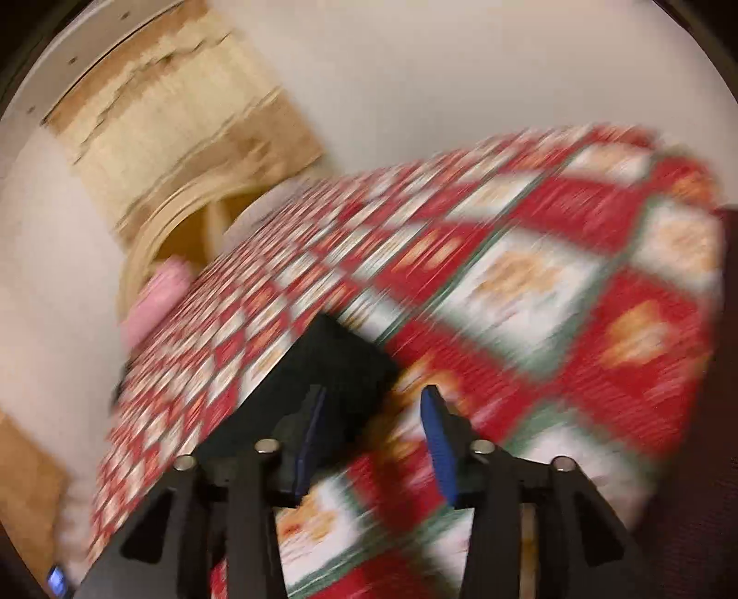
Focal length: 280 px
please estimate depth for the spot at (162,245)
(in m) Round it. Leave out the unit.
1.40

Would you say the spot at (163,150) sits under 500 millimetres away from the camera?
No.

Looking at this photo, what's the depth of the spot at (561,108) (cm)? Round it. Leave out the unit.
59

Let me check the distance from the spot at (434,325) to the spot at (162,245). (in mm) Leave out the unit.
1897

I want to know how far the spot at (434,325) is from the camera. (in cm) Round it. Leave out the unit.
18

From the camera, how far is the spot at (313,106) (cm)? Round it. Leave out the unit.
148

